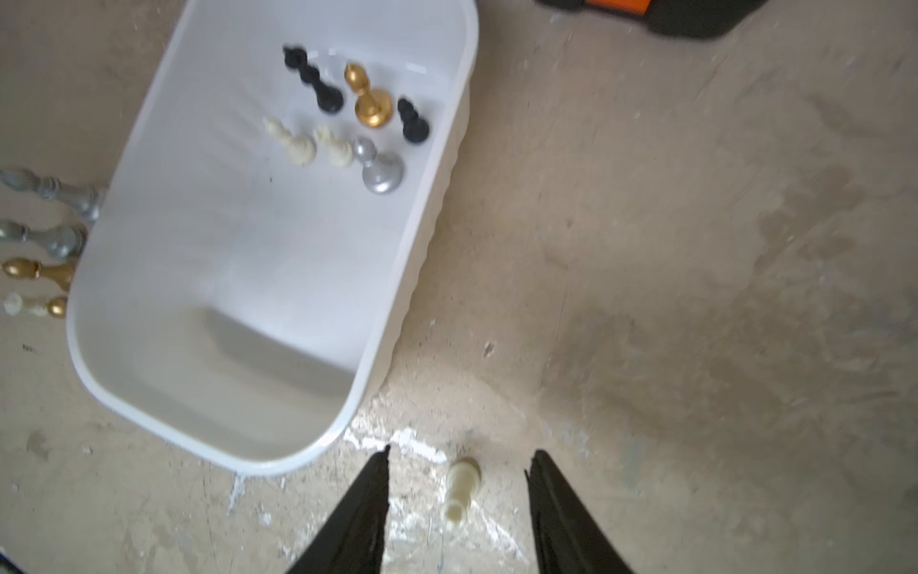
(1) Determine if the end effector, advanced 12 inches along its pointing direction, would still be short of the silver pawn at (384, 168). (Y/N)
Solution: N
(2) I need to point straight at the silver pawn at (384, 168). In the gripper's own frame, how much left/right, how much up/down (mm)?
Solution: The gripper should go 48 millimetres left and 58 millimetres up.
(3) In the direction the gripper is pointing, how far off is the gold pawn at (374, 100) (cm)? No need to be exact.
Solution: Approx. 17 centimetres.
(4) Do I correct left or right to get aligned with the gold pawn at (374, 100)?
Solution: The gold pawn at (374, 100)? left.
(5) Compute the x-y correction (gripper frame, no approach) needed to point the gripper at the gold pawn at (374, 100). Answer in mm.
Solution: The in-plane displacement from the gripper axis to the gold pawn at (374, 100) amounts to 55 millimetres left and 95 millimetres up.
